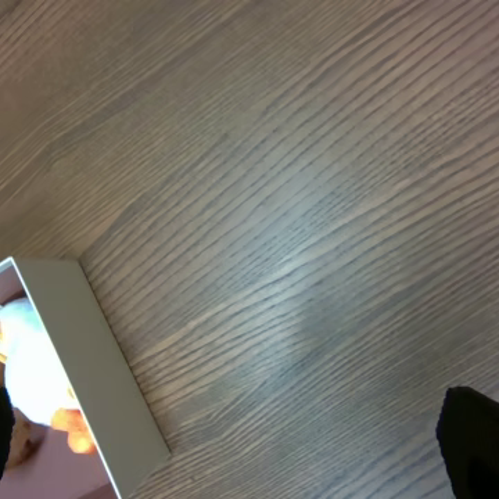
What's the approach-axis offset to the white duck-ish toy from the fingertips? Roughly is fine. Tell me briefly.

Approx. 226 millimetres.

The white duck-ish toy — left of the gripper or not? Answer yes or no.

yes

